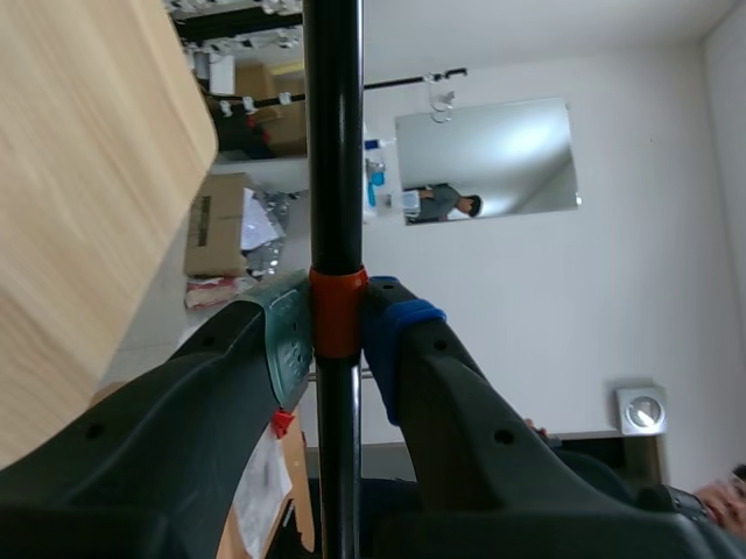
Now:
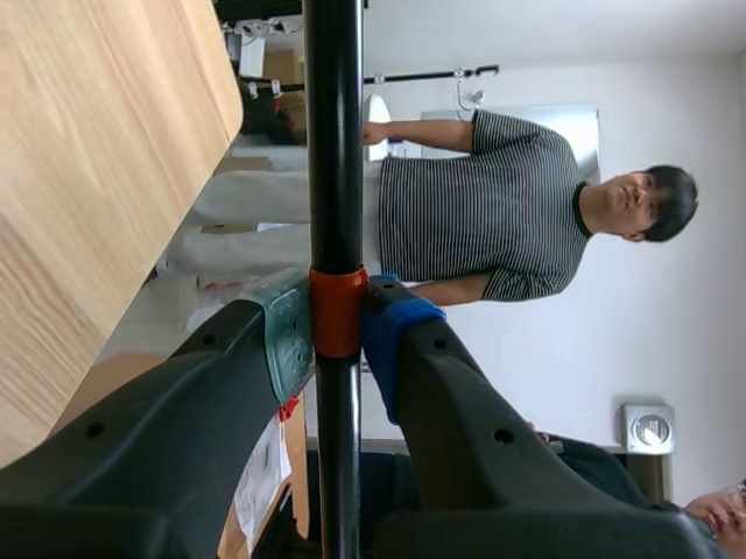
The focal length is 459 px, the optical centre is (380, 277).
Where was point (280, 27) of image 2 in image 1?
[248, 43]
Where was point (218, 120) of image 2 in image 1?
[192, 152]
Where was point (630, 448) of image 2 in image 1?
[624, 432]
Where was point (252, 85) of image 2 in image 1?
[224, 103]
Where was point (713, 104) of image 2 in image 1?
[677, 90]
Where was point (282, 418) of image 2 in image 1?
[279, 435]
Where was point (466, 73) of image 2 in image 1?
[436, 77]
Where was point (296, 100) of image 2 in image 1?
[271, 114]
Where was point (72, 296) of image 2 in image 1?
[62, 342]
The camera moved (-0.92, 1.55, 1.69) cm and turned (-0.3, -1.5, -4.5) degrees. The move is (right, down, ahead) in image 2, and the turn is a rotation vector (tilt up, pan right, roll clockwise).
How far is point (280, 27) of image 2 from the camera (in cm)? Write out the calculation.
Same point in image 1: (248, 43)
Lens distortion: small
Corrected for the turn = (248, 43) rotated by (0.3, 1.5, 4.5) degrees = (279, 32)
Disparity in y = 32 - 27 = 5 px, too small to triangulate
Estimated depth ≈ 186.7 cm
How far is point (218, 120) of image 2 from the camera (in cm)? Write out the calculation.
Same point in image 1: (192, 152)
Lens distortion: small
Corrected for the turn = (192, 152) rotated by (0.3, 1.5, 4.5) degrees = (216, 137)
Disparity in y = 137 - 120 = 17 px
Pixels from centre = 137 - 277 = -140 px
Depth = (focal length * move down - pixels from centre * move ahead) / disparity = (459 * 1.55 - (-140) * 1.69) / 17 = (711.45 - (-236.6)) / 17 = 948.05 / 17 = 55.8 cm
